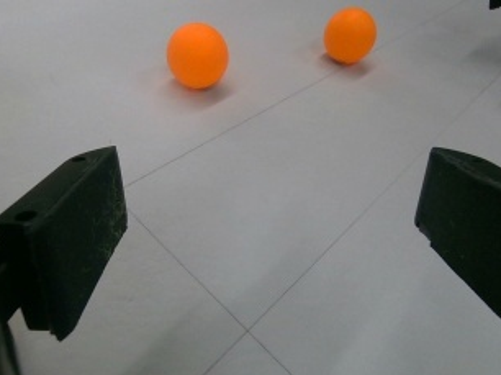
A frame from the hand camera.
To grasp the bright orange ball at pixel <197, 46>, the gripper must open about 3.8 cm.
